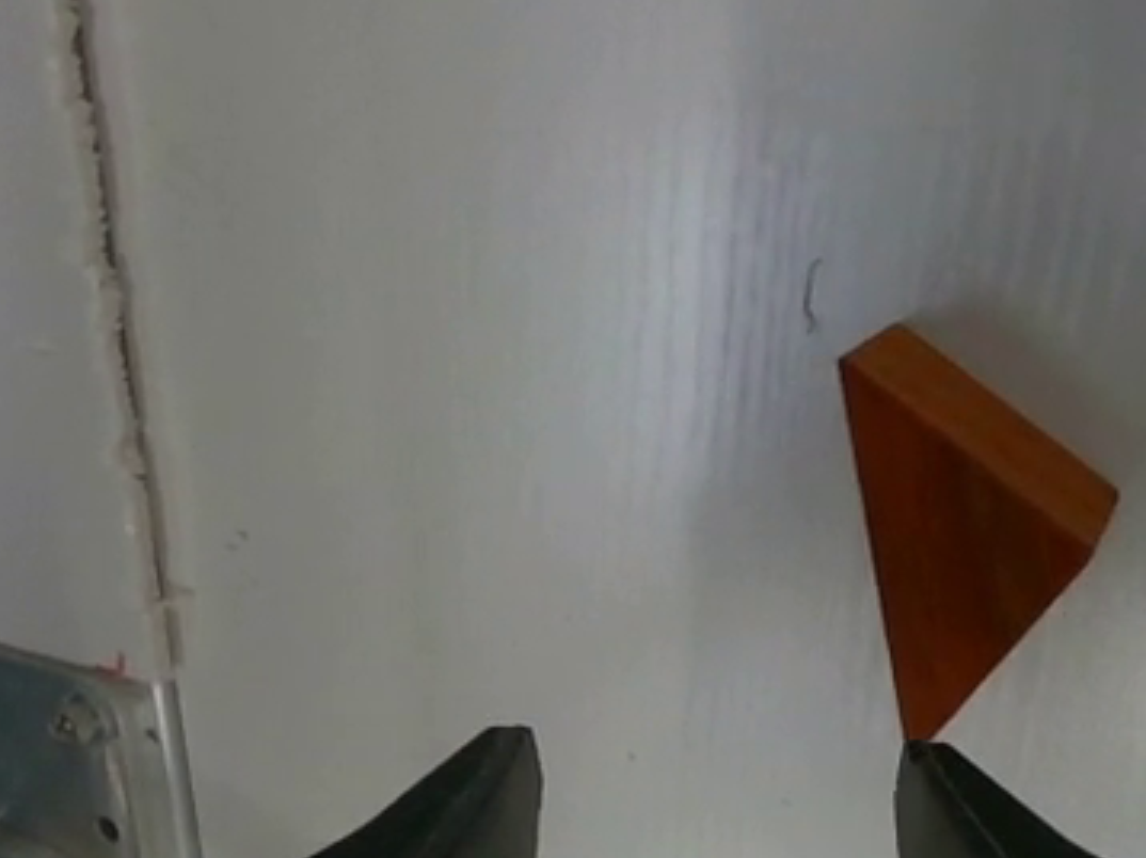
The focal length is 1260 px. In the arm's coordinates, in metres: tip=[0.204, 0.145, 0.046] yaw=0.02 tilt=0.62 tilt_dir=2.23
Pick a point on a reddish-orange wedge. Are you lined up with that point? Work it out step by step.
Reddish-orange wedge: pixel (968, 529)
Where the gripper would land if lowered straight down: (861, 601)
Error right in the picture ≈ 0.022 m
Error up in the picture ≈ 0.024 m
Picture right, in the arm's axes = (cos(yaw), sin(yaw)) = (cos(0.02), sin(0.02)) = (1.000, 0.020)
Picture up, in the arm's axes = (-sin(yaw), cos(yaw)) = (-0.020, 1.000)
Move = error right * picture right + error up * picture up = 0.022 * (1.000, 0.020) + 0.024 * (-0.020, 1.000) = (0.022, 0.024) m
Target = tip + move = (0.204, 0.145) + (0.022, 0.024) = (0.226, 0.169) m
Length of the move = sqrt(0.022^2 + 0.024^2) = 0.033 m
Lined up (within 0.02 m)? 0.033 >= 0.02, so no
